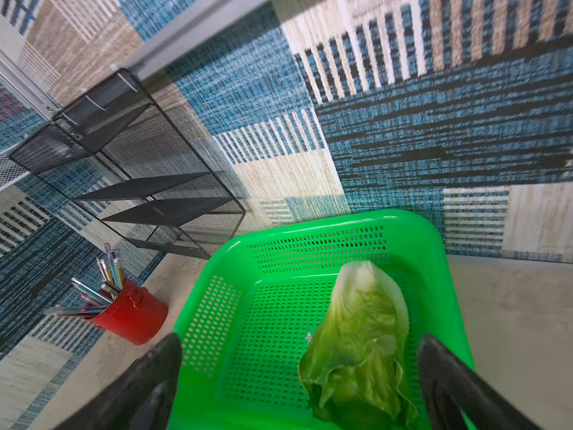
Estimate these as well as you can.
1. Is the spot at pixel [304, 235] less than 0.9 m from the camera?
Yes.
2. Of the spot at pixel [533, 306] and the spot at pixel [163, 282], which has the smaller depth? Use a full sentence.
In this photo, of the spot at pixel [533, 306] and the spot at pixel [163, 282], the one closer to the camera is the spot at pixel [533, 306].
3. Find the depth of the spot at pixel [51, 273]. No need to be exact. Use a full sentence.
From the lens, the spot at pixel [51, 273] is about 0.62 m away.
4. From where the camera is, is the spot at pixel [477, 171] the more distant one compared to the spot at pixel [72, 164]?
No.
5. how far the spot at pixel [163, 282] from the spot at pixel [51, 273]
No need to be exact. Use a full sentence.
The vector from the spot at pixel [163, 282] to the spot at pixel [51, 273] has a length of 0.25 m.
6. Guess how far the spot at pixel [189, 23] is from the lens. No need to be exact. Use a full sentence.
The spot at pixel [189, 23] has a depth from the camera of 0.27 m.
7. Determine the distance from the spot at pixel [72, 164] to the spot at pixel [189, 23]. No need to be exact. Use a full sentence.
The distance separating the spot at pixel [72, 164] and the spot at pixel [189, 23] is roughly 0.59 m.
